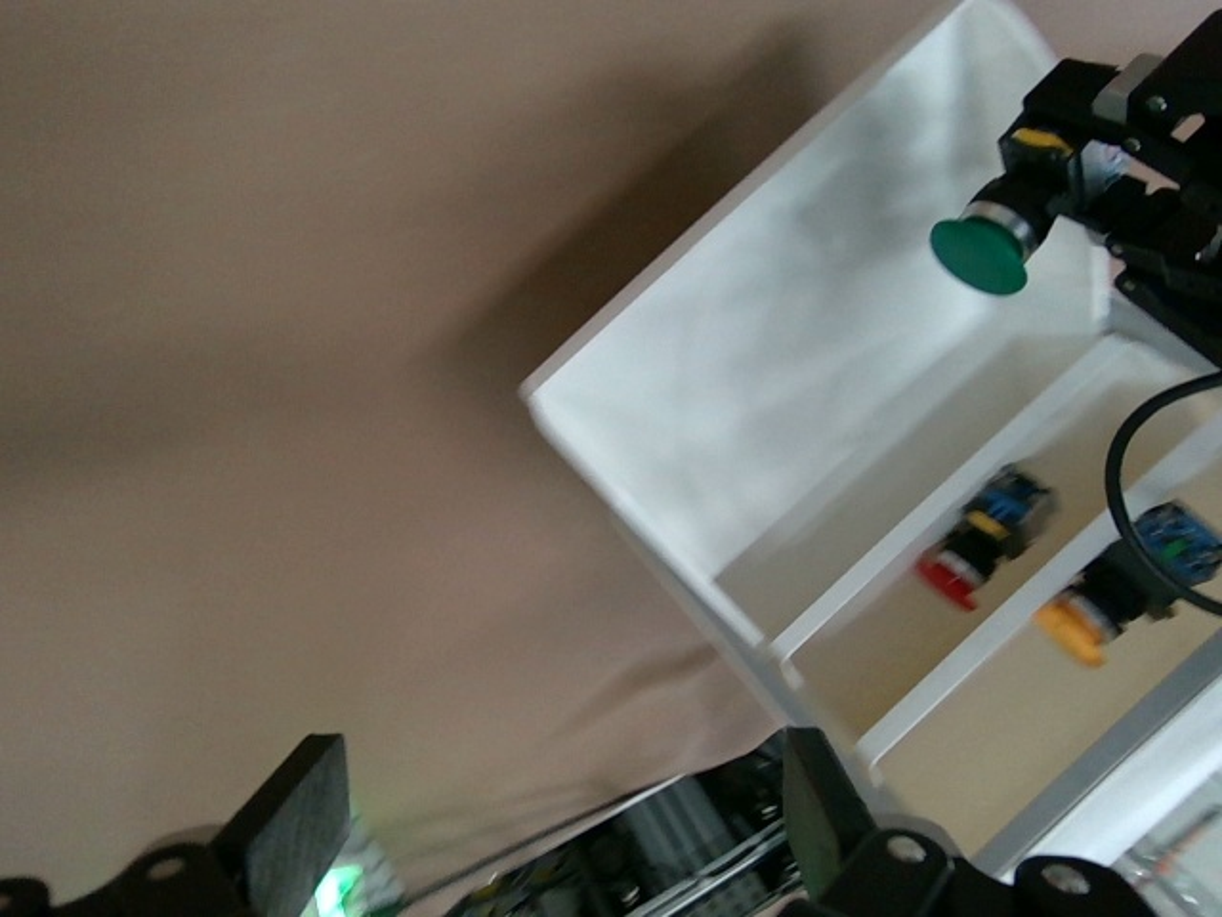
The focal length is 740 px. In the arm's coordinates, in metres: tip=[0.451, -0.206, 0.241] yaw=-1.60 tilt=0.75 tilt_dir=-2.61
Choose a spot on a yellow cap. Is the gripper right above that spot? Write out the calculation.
Yellow cap: at (1117, 583)
Going straight down, the gripper lands at: (347, 296)
Error right in the picture ~ 0.274 m
Error up in the picture ~ -0.109 m
Picture right, in the arm's axes = (cos(yaw), sin(yaw)) = (cos(-1.60), sin(-1.60)) = (-0.029, -1.000)
Picture up, in the arm's axes = (-sin(yaw), cos(yaw)) = (1.000, -0.029)
Move = error right * picture right + error up * picture up = 0.274 * (-0.029, -1.000) + (-0.109) * (1.000, -0.029) = (-0.117, -0.271) m
Target = tip + move = (0.451, -0.206) + (-0.117, -0.271) = (0.334, -0.477) m
Length of the move = sqrt((-0.117)**2 + (-0.271)**2) = 0.295 m
Lined up (within 0.02 m)? 0.295 >= 0.02, so no
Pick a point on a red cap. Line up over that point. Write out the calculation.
Red cap: at (984, 537)
Going straight down, the gripper lands at: (347, 296)
Error right in the picture ~ 0.264 m
Error up in the picture ~ -0.129 m
Picture right, in the arm's axes = (cos(yaw), sin(yaw)) = (cos(-1.60), sin(-1.60)) = (-0.029, -1.000)
Picture up, in the arm's axes = (-sin(yaw), cos(yaw)) = (1.000, -0.029)
Move = error right * picture right + error up * picture up = 0.264 * (-0.029, -1.000) + (-0.129) * (1.000, -0.029) = (-0.137, -0.260) m
Target = tip + move = (0.451, -0.206) + (-0.137, -0.260) = (0.314, -0.466) m
Length of the move = sqrt((-0.137)**2 + (-0.260)**2) = 0.294 m
Already lined up (within 0.02 m)? 0.294 >= 0.02, so no
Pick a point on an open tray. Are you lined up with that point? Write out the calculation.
Open tray: at (764, 402)
Going straight down, the gripper lands at: (347, 296)
Error right in the picture ~ 0.186 m
Error up in the picture ~ -0.078 m
Picture right, in the arm's axes = (cos(yaw), sin(yaw)) = (cos(-1.60), sin(-1.60)) = (-0.029, -1.000)
Picture up, in the arm's axes = (-sin(yaw), cos(yaw)) = (1.000, -0.029)
Move = error right * picture right + error up * picture up = 0.186 * (-0.029, -1.000) + (-0.078) * (1.000, -0.029) = (-0.083, -0.184) m
Target = tip + move = (0.451, -0.206) + (-0.083, -0.184) = (0.368, -0.390) m
Length of the move = sqrt((-0.083)**2 + (-0.184)**2) = 0.202 m
Lined up (within 0.02 m)? 0.202 >= 0.02, so no
